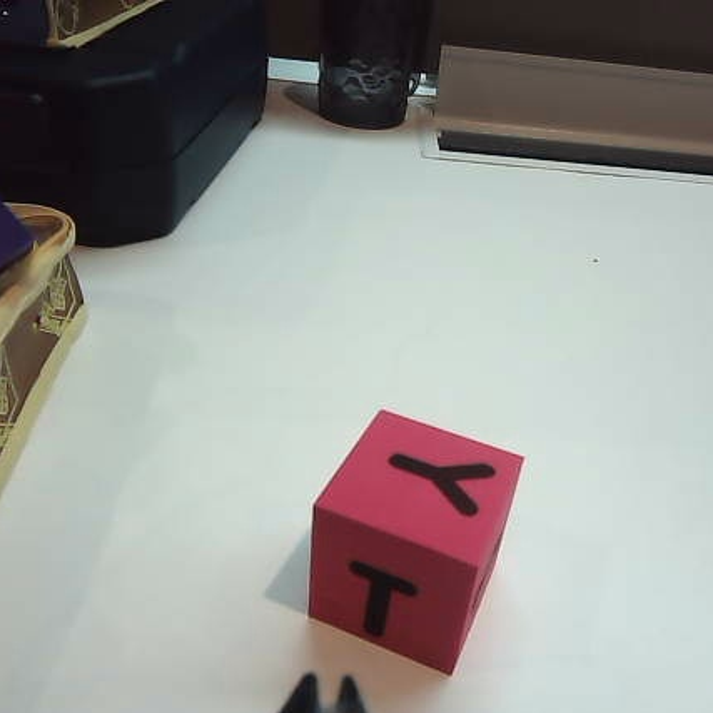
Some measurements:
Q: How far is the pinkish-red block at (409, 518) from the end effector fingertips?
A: ~0.117m.
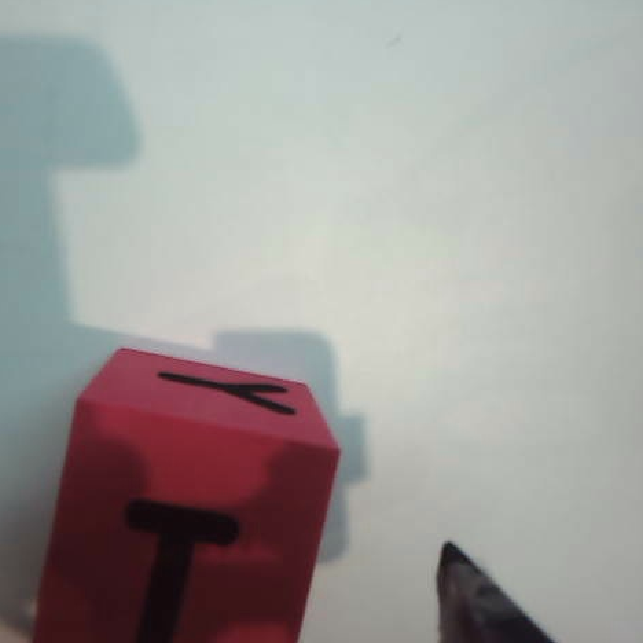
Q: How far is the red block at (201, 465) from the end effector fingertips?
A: ~0.017m.
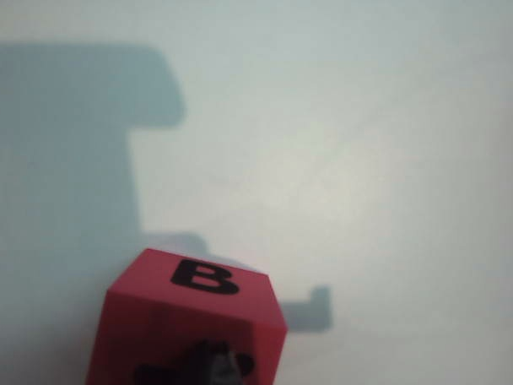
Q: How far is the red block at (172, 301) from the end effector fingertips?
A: ~0.019m.
